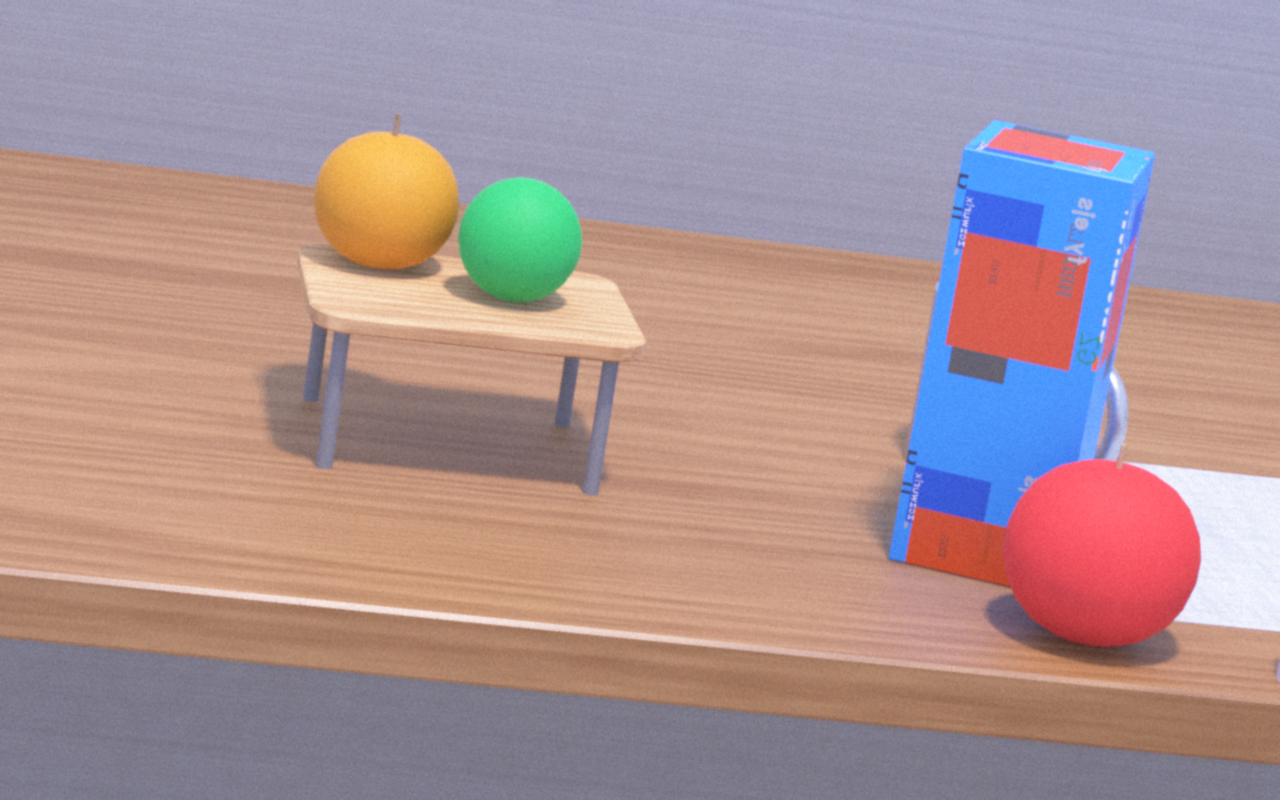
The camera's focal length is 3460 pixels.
> So how far away from us is the box located at [1017, 337] in this picture?
1.5m
> Depth check: which is nearer the camera, point [930, 267] or the ball located at [520, 240]?
The ball located at [520, 240]
> So how far is the box located at [1017, 337] from the ball located at [520, 240]?
0.2m
> Is point [965, 53] farther from the camera than point [1126, 541]? Yes or no?
Yes
> Camera distance of point [618, 358]?
1.5m
> Distance, point [345, 267] to point [1032, 421]?
0.3m
